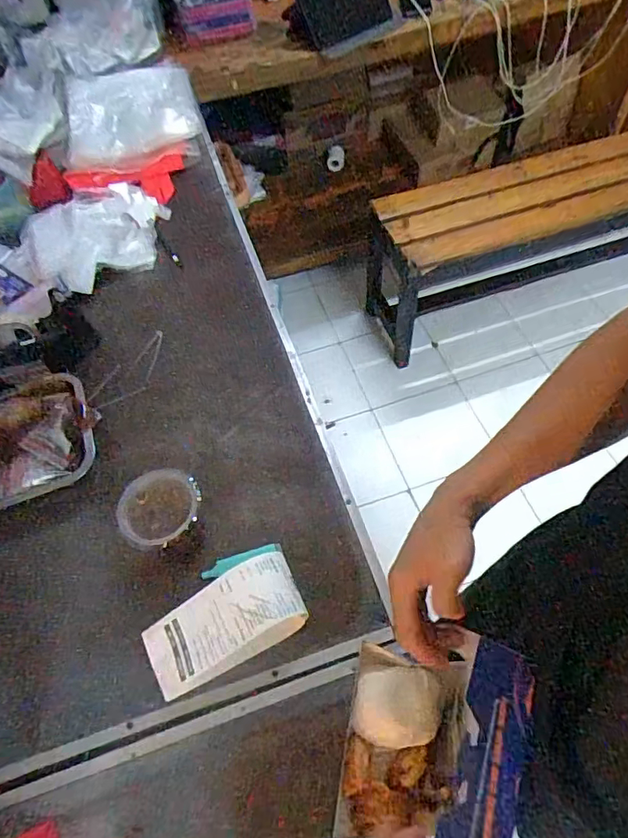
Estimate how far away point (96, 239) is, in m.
0.949
